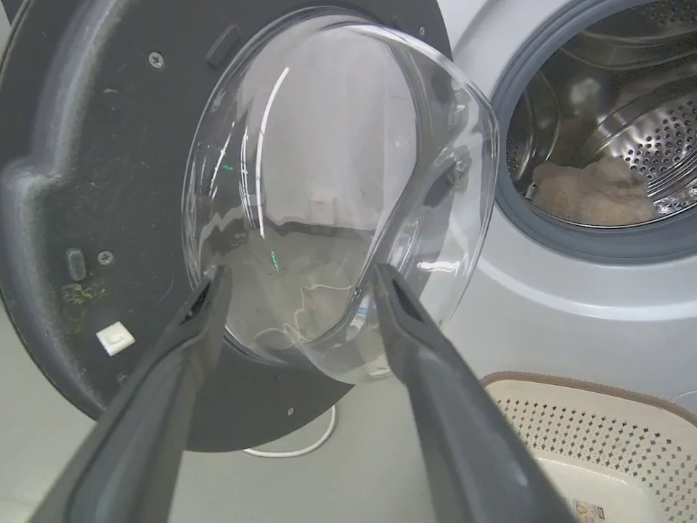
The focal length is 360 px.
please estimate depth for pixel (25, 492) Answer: Looks like 22.1 inches.
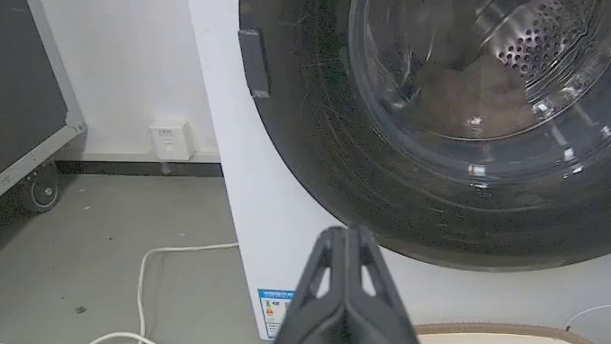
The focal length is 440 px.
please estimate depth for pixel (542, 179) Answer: Looks like 17.7 inches.
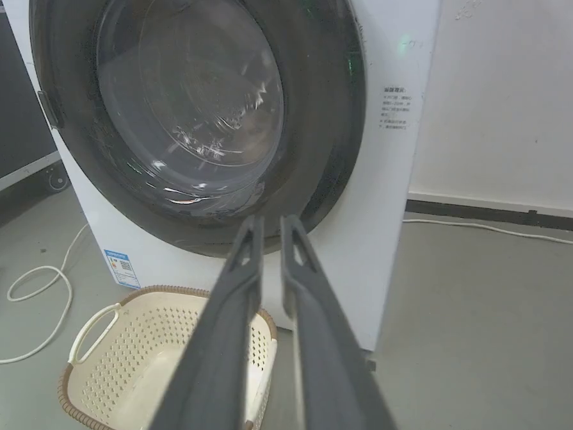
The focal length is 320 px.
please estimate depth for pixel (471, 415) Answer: Looks like 21.0 inches.
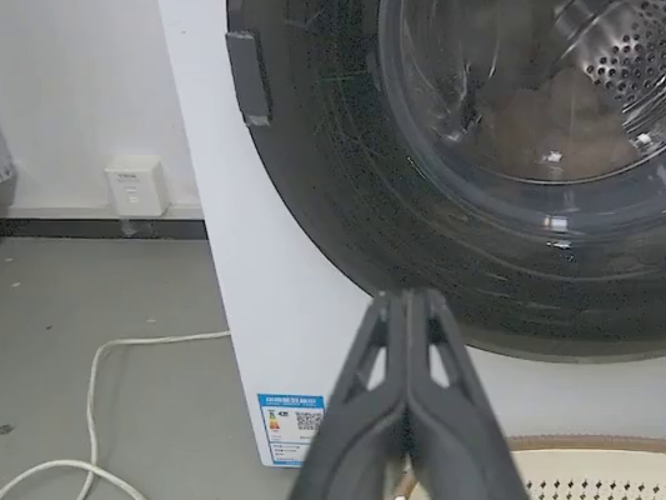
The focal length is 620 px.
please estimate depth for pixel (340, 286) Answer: Looks like 21.6 inches.
